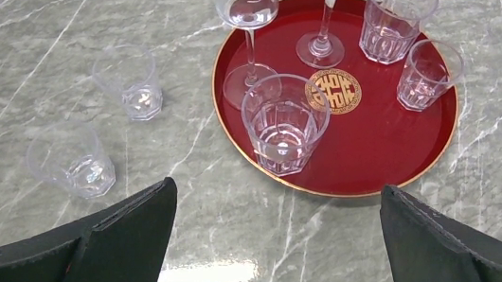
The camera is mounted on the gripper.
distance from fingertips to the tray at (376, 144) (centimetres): 31.4
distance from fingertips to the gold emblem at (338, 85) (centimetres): 34.9
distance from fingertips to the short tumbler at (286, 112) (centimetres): 27.5
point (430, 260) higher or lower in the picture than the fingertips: lower
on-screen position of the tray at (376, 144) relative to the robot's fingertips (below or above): above
